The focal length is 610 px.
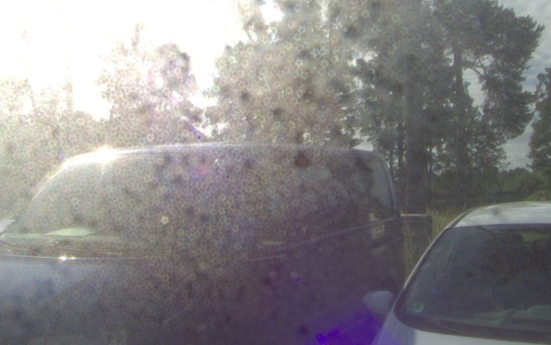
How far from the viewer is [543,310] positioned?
3.88 metres

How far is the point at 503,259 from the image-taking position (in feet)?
13.4

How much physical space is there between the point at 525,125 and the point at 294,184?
145 ft

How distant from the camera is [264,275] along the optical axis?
3719 millimetres

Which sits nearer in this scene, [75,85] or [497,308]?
[497,308]

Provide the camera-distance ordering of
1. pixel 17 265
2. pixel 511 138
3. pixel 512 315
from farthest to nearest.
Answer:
pixel 511 138
pixel 512 315
pixel 17 265

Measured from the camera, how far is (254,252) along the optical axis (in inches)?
133

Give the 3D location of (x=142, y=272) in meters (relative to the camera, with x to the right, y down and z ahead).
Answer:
(-0.66, 0.47, 2.96)

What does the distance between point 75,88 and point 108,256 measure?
33059mm

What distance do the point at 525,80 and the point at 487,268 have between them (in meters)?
44.5

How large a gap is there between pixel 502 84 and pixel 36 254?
45266 mm

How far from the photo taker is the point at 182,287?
3.06 metres

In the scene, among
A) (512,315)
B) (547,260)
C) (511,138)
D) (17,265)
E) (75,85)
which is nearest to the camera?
(17,265)

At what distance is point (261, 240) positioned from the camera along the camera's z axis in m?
3.31

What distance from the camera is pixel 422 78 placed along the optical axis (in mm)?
15640

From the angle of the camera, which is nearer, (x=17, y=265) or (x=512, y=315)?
(x=17, y=265)

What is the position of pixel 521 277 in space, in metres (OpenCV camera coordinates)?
(1.60, 0.66, 4.02)

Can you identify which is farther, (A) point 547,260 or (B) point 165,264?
(A) point 547,260

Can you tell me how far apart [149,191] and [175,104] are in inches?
2358

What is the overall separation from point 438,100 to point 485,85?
221 inches

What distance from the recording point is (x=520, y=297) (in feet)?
13.0

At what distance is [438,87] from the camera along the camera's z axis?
43.9 meters

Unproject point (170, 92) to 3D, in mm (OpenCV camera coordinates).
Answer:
(-10262, -7455, 59941)
